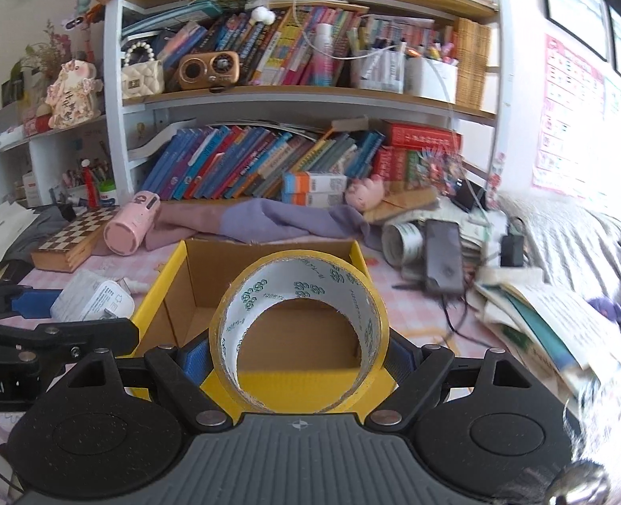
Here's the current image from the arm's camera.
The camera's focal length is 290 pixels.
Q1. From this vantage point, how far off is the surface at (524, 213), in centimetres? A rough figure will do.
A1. 80 cm.

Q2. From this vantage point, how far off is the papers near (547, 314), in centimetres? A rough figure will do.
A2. 32 cm.

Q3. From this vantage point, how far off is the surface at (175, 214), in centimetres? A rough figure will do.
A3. 61 cm.

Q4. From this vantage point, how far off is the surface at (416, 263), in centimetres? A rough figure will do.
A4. 54 cm.

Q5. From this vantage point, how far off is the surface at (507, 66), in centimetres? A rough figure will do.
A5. 49 cm.

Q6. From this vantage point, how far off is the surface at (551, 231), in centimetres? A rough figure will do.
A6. 79 cm.

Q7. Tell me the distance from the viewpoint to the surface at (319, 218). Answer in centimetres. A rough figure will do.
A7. 67 cm.

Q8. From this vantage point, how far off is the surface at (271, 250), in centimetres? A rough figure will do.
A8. 38 cm.

